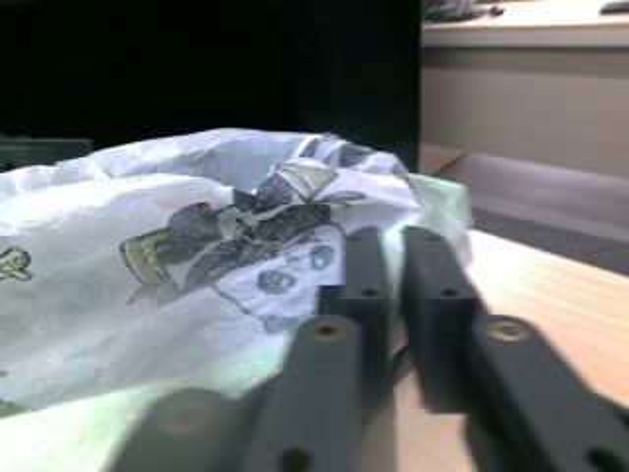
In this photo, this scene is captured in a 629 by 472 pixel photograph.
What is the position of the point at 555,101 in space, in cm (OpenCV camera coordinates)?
(83.7, -46.9, 140.8)

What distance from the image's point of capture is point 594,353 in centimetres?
38.9

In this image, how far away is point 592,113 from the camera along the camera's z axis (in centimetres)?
133.9

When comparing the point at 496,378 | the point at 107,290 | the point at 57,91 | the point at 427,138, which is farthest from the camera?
the point at 427,138

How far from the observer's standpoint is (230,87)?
153.3 cm

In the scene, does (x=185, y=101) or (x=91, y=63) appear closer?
(x=91, y=63)

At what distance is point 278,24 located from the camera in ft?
5.193

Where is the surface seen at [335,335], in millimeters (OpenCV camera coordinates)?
(3, 16, 69)

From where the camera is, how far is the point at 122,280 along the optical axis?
162 mm

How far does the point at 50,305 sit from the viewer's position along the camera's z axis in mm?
158

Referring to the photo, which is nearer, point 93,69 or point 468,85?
point 93,69

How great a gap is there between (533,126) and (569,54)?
10.85 inches

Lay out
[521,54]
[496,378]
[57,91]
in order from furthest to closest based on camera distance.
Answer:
1. [521,54]
2. [57,91]
3. [496,378]

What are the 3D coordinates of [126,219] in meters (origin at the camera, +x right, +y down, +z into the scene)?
(-0.069, -0.006, 0.164)

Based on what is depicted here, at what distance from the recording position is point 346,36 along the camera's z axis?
59.52 inches

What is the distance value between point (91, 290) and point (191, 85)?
140.3 centimetres

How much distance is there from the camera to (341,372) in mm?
61

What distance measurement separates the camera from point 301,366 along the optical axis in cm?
6.3

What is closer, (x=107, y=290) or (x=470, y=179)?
(x=107, y=290)

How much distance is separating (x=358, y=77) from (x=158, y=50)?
0.678 m

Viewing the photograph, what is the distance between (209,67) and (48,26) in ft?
1.509

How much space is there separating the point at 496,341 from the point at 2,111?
1.342 m

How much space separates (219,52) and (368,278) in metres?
1.555
